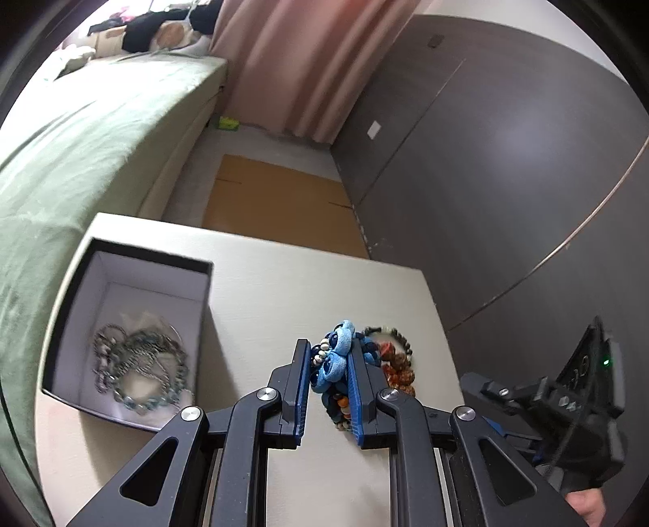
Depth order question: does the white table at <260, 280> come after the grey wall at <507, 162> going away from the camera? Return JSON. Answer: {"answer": false}
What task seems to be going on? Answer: Sorting bracelets into a box.
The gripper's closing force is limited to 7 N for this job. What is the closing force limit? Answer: The closing force limit is 7 N.
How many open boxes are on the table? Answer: There is one open box on the table.
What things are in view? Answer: Bed, curtain, table, box, bracelets, cardboard, wall, gripper.
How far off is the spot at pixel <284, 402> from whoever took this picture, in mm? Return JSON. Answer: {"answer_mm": 75}
